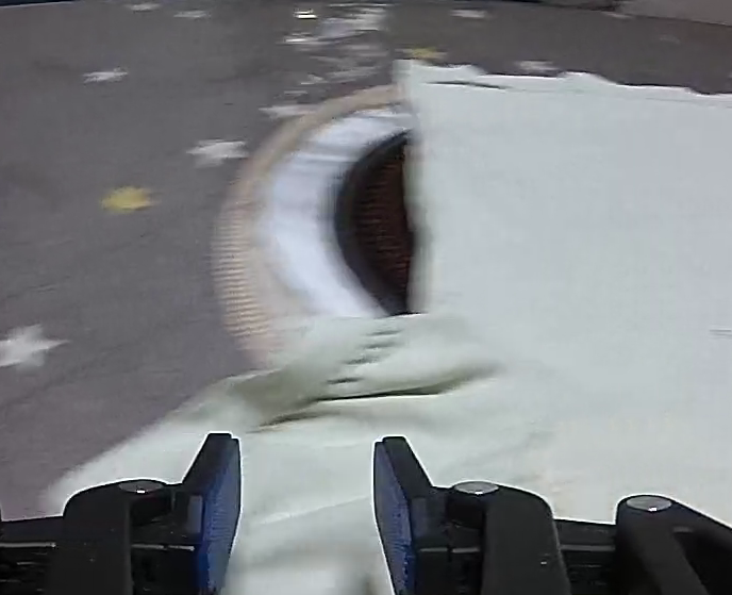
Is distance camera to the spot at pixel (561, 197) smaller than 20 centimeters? No
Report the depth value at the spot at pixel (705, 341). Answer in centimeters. ~28.0 centimeters
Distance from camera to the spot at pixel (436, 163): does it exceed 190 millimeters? Yes
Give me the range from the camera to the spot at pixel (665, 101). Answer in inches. ~17.8 inches
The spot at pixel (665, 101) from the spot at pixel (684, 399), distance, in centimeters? ~26.3 centimeters
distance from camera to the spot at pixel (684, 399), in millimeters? ~255 millimeters
